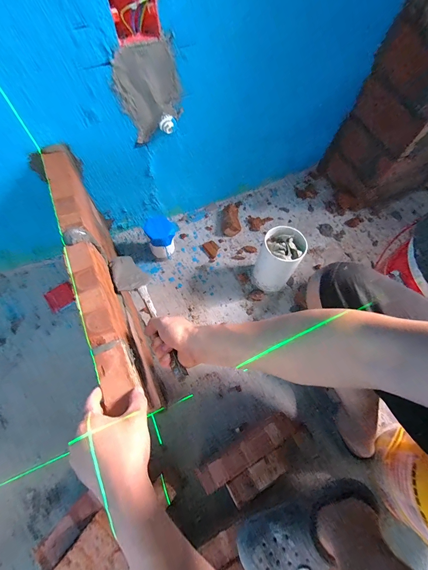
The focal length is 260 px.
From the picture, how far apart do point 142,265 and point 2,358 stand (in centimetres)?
45.0

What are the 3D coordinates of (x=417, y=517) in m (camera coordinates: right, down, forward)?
(0.397, 0.454, 0.508)

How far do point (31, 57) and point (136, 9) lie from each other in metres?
0.19

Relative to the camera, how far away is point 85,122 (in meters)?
0.54

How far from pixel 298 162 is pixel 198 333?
0.86 m

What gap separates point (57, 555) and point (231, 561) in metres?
0.32

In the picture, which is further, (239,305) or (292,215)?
(292,215)

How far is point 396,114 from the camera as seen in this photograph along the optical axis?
74.9 cm

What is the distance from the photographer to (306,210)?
0.95 m

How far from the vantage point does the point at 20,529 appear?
0.56 metres

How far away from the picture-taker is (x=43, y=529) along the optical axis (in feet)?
1.87

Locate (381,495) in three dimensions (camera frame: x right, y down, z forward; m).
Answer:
(0.375, 0.471, 0.580)

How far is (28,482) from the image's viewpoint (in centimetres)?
59.5

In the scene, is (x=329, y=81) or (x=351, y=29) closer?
(x=351, y=29)

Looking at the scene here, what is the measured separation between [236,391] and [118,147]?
686 millimetres

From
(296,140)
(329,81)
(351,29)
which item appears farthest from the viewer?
(296,140)

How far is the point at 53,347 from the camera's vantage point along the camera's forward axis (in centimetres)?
71.7

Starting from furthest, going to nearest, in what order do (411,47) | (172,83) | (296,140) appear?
(296,140) > (411,47) > (172,83)

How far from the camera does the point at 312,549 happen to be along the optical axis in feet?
1.38

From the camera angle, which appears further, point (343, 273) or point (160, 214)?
point (160, 214)

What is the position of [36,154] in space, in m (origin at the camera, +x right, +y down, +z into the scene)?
(-0.370, -0.272, 0.543)

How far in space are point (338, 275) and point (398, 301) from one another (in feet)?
0.29

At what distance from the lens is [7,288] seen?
780mm
